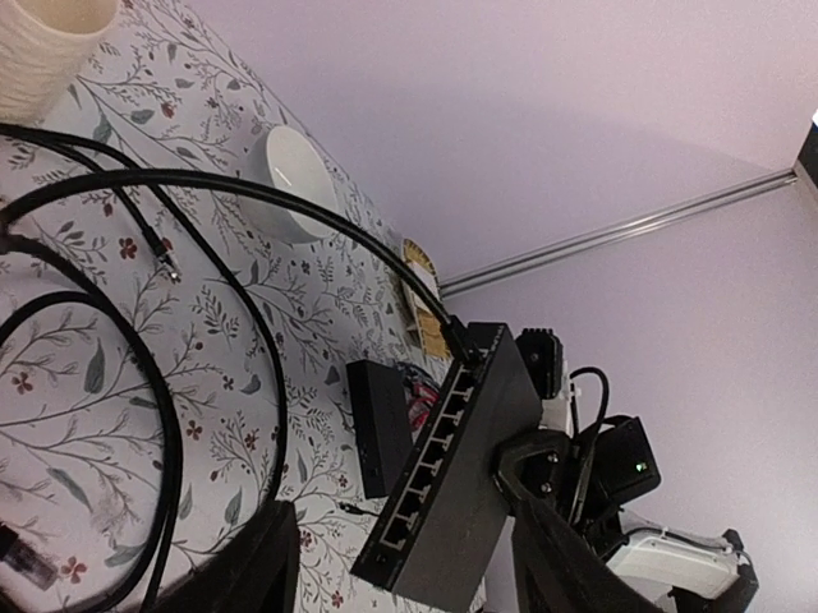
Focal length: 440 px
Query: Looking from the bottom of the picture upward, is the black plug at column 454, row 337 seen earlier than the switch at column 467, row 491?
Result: No
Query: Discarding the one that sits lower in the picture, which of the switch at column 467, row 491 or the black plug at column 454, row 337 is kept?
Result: The black plug
